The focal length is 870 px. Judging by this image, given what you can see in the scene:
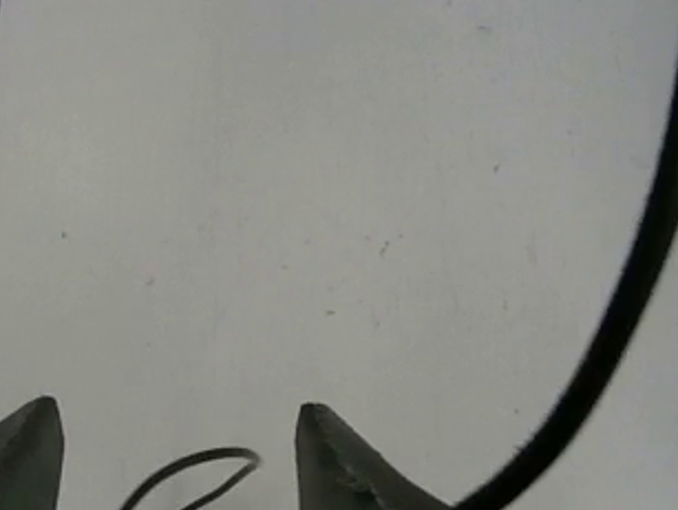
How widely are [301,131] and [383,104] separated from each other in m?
0.035

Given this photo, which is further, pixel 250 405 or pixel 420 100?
pixel 420 100

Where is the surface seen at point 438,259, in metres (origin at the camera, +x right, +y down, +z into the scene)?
(0.035, 0.002, 0.327)

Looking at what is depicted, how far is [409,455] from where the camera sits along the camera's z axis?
29.2cm

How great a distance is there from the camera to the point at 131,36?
35.9cm

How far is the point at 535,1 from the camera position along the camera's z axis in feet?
1.270

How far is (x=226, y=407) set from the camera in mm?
292

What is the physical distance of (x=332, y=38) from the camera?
0.368 m

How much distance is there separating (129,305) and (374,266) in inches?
3.56

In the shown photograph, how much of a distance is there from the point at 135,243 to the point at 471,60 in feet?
0.515

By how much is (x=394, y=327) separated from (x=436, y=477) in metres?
0.055

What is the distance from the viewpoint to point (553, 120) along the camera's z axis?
36.0 cm

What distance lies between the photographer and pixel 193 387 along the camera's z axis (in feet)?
0.964

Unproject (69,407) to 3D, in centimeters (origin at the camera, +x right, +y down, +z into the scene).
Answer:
(-9.2, 5.2, 28.5)

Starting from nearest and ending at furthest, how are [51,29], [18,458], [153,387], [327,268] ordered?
[18,458] < [153,387] < [327,268] < [51,29]

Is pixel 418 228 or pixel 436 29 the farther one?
pixel 436 29

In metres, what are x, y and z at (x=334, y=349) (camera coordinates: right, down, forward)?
(-0.002, 0.034, 0.306)

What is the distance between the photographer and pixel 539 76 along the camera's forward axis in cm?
36.9

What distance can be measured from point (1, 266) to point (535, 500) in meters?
0.204

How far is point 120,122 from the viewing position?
339 millimetres

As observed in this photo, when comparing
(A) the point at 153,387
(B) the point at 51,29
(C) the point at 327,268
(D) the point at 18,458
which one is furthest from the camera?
(B) the point at 51,29

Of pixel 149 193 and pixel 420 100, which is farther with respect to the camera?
pixel 420 100

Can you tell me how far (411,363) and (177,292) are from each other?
0.087 m
